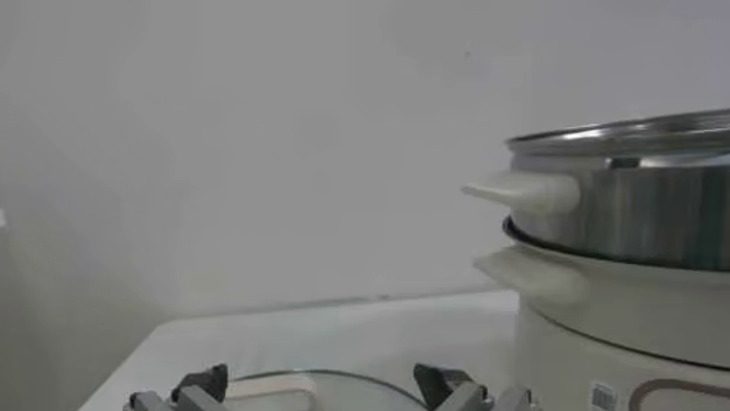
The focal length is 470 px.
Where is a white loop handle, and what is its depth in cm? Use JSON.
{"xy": [539, 193], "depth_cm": 30.0}
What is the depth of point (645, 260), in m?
0.266
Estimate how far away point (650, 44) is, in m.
0.588
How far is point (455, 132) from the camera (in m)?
0.636
